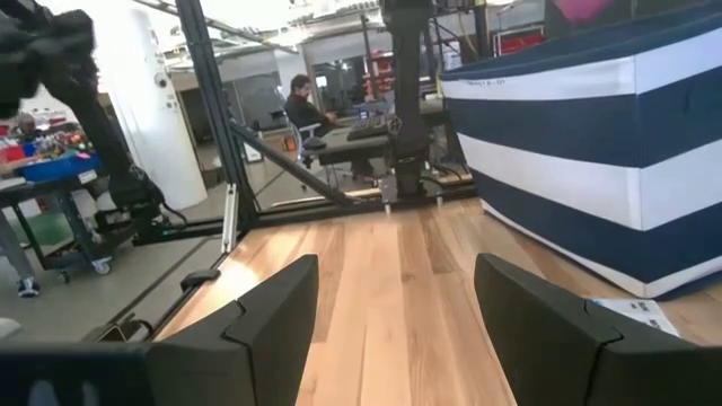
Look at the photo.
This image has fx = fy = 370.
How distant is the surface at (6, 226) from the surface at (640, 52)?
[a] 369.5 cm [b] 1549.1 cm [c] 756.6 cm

a

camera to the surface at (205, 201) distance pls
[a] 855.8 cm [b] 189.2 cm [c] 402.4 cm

c

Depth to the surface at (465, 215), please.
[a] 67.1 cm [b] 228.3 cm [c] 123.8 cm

a

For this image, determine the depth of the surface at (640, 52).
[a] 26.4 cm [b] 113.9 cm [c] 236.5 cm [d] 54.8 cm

a

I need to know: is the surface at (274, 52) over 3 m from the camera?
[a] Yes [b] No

a

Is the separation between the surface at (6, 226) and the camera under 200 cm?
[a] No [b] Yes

a

